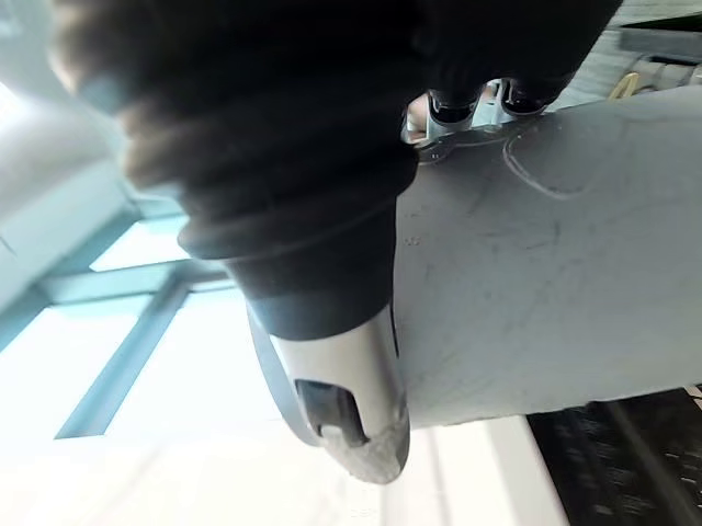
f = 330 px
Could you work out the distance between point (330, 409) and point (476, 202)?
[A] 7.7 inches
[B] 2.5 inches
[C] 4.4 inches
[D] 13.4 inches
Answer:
[B] 2.5 inches
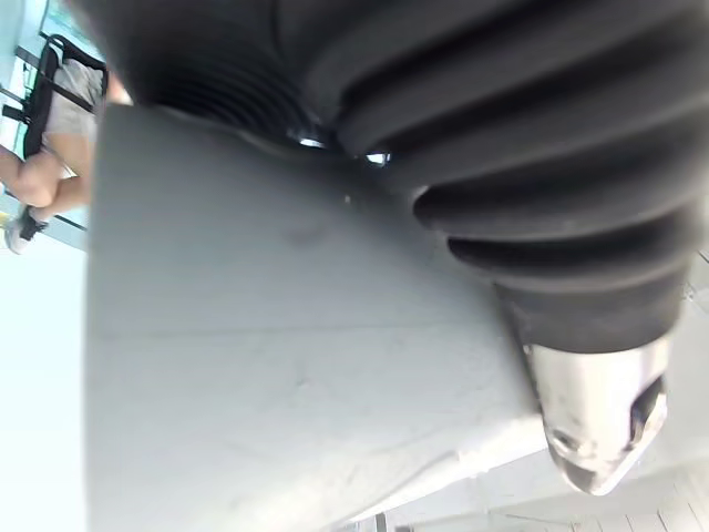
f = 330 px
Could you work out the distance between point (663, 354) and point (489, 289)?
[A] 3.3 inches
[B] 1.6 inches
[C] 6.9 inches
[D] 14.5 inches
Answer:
[B] 1.6 inches
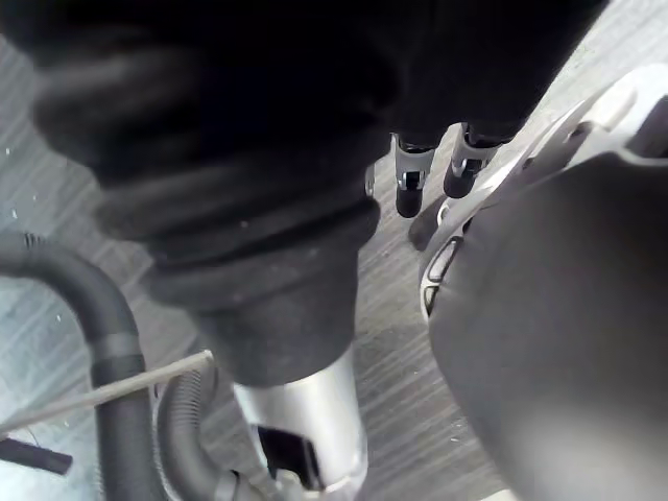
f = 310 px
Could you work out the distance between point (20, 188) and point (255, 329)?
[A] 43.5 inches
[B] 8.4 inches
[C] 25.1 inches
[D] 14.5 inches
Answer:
[A] 43.5 inches
